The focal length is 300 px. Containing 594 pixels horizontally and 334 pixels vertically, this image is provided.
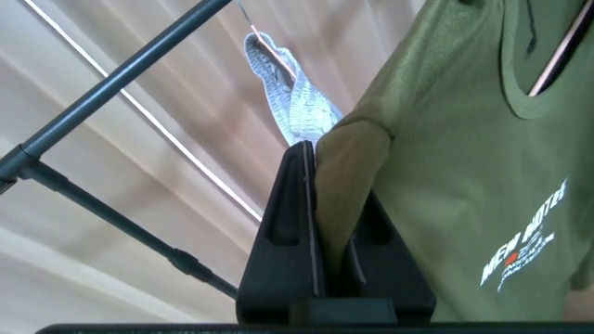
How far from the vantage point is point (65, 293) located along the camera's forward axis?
0.807 m

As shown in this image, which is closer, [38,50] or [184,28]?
[184,28]

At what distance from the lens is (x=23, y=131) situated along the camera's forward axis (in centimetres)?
59.6

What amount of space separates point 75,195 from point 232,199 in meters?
0.530

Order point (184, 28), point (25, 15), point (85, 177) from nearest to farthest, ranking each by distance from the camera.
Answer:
point (184, 28) < point (25, 15) < point (85, 177)

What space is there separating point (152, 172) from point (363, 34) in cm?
67.2

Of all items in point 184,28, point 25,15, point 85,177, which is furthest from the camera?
point 85,177

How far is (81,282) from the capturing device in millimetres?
813

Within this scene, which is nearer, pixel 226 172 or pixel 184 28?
pixel 184 28

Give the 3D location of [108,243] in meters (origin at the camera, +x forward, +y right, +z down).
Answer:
(0.794, -0.486, 0.198)

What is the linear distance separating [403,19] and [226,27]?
0.527 metres

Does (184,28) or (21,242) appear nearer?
(184,28)

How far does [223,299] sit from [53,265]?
549 mm

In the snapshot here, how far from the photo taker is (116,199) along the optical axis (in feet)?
2.426

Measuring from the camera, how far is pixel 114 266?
2.743 ft

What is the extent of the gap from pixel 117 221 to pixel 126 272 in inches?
20.94

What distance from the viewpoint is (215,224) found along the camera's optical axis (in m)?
0.926

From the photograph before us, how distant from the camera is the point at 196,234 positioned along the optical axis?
0.908 metres

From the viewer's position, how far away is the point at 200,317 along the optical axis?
1.094 m

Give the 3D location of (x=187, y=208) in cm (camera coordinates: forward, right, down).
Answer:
(85.0, -29.6, 11.2)

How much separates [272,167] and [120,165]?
399mm

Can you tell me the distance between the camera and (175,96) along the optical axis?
2.269ft

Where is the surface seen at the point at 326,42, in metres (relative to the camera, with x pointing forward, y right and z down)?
(0.799, 0.090, -0.336)
